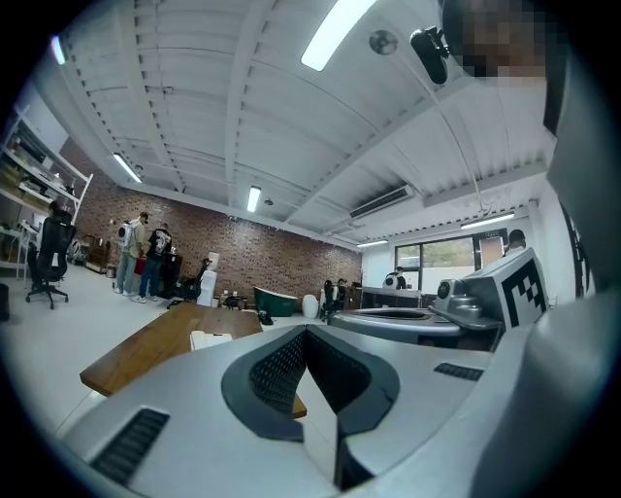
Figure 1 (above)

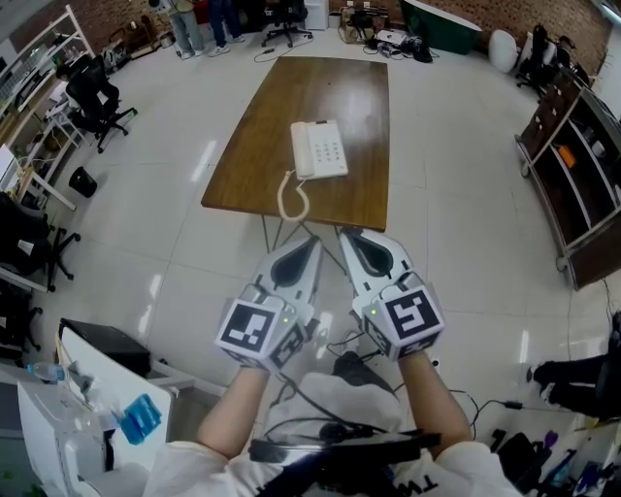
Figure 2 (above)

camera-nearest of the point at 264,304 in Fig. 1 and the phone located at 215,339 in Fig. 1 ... phone located at 215,339 in Fig. 1
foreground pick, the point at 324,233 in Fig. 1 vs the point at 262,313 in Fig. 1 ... point at 262,313 in Fig. 1
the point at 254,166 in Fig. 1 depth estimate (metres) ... 2.4
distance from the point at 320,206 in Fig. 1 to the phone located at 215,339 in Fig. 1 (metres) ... 3.4
